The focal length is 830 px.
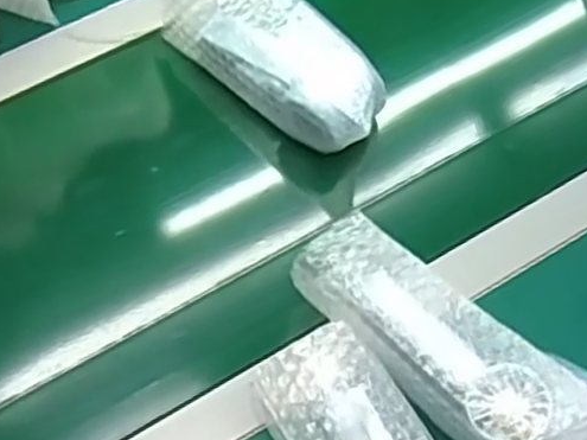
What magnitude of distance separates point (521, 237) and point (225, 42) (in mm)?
323

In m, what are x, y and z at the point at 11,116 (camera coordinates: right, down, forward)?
(-0.285, -0.102, 0.836)

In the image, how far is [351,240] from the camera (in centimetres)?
55.2

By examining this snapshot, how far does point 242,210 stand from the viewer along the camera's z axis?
3.716 ft

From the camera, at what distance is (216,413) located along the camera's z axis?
1.875 ft

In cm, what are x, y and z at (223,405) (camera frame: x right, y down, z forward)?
(-5.0, 13.1, 57.2)

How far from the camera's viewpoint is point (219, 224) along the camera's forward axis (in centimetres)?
114.6

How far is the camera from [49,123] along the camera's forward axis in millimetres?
865

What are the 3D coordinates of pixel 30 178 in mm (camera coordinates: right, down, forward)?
(-288, -44, 900)

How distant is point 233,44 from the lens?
66.2cm

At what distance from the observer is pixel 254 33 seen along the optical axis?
2.146 ft

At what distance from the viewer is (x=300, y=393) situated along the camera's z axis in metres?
0.512

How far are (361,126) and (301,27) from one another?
0.326 ft

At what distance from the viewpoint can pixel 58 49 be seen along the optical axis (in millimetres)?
714
